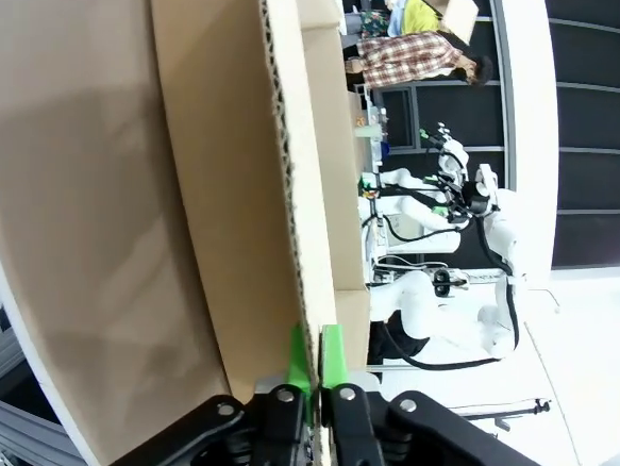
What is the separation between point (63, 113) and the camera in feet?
0.478

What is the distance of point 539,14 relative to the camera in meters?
3.632

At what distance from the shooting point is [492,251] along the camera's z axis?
97.5cm

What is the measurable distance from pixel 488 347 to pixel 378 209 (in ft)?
4.515

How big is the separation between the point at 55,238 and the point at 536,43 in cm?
524.1

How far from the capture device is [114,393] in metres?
0.174

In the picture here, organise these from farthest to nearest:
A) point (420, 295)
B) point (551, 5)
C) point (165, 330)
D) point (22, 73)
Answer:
point (551, 5) → point (420, 295) → point (165, 330) → point (22, 73)

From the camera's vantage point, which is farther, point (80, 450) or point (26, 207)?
point (80, 450)

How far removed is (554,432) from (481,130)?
11.717ft

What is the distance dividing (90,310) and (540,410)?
1083mm

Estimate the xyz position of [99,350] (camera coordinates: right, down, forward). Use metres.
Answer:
(-0.106, 0.059, 0.168)

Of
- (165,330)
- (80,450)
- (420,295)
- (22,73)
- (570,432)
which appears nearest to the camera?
(22,73)

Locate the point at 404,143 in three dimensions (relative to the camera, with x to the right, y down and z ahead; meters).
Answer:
(1.222, -1.163, 4.794)

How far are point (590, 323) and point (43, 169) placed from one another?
526.3 cm

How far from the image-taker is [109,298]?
0.178 metres

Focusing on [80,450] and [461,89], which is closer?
[80,450]

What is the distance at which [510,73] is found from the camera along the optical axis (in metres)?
4.027

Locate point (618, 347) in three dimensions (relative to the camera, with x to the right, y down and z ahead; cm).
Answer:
(358.2, 128.0, 328.8)

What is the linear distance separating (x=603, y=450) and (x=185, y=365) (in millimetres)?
3773

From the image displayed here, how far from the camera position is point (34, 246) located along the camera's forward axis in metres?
0.133

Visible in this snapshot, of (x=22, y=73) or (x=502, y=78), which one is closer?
(x=22, y=73)

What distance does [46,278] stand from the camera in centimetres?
13.9

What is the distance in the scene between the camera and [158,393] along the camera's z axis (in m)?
0.211
